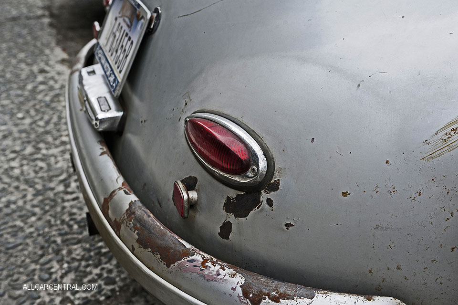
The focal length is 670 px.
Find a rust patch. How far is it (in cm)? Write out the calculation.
Pixel: (155, 235)
Edge pixels: (127, 208), (180, 260)
Size in the image = sqrt((180 - 127)^2 + (260 - 208)^2) = 74 px
Physical size: about 10.5 cm
Distance from the camera = focal length * physical size / size in the image = 670 * 10.5 / 74 = 95.1 cm
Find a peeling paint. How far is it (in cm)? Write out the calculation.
Pixel: (242, 204)
Edge pixels: (224, 210), (260, 198)
Size in the image = sqrt((260 - 224)^2 + (210 - 198)^2) = 38 px
Physical size: about 5.1 cm
Distance from the camera = focal length * physical size / size in the image = 670 * 5.1 / 38 = 89.9 cm
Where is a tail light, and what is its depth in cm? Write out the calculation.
Pixel: (228, 150)
Edge pixels: (186, 119), (268, 180)
Size in the image = sqrt((268 - 186)^2 + (180 - 119)^2) = 102 px
Physical size: about 13.4 cm
Distance from the camera = focal length * physical size / size in the image = 670 * 13.4 / 102 = 88.0 cm
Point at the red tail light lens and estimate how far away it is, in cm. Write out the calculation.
Pixel: (218, 146)
Edge pixels: (187, 122), (248, 169)
Size in the image = sqrt((248 - 187)^2 + (169 - 122)^2) = 77 px
Physical size: about 10.2 cm
Distance from the camera = focal length * physical size / size in the image = 670 * 10.2 / 77 = 88.8 cm
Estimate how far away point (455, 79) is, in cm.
81.3
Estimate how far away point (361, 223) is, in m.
0.833
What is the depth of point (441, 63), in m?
0.821
